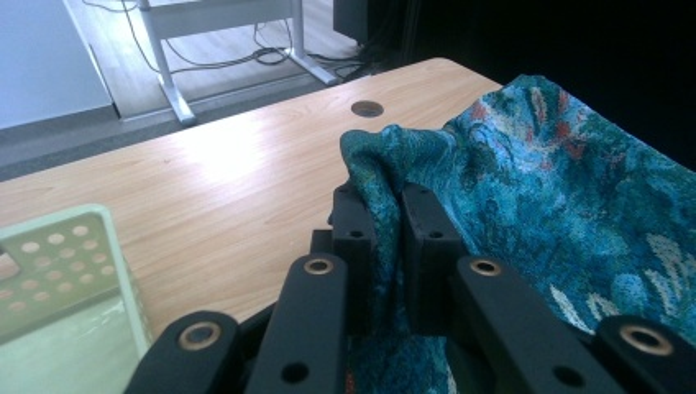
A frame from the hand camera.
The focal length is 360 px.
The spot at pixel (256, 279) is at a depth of 313 millimeters.
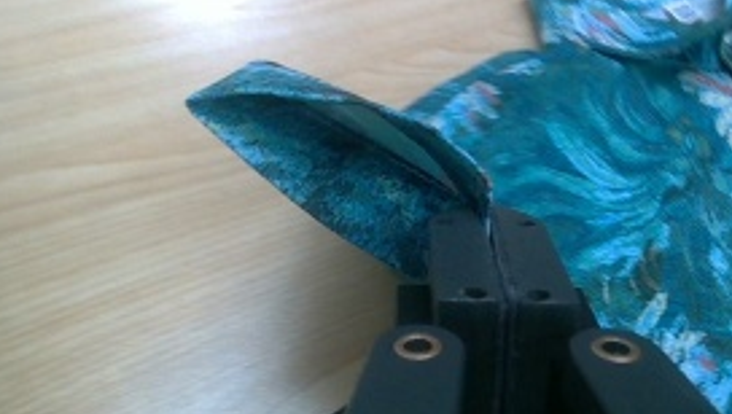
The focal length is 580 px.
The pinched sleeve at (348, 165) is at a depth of 131 millimeters.
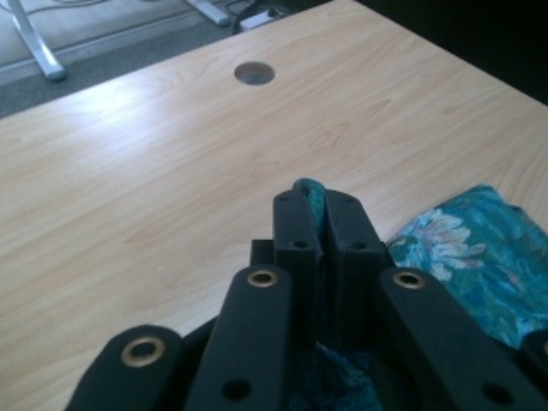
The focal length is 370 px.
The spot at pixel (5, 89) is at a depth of 1372 millimeters.
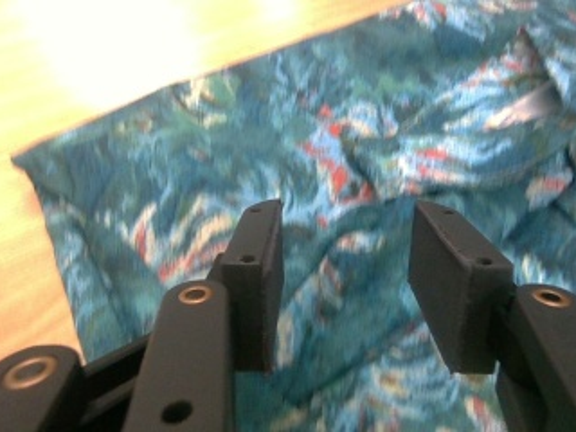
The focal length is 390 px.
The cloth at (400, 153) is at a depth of 177 millimeters.
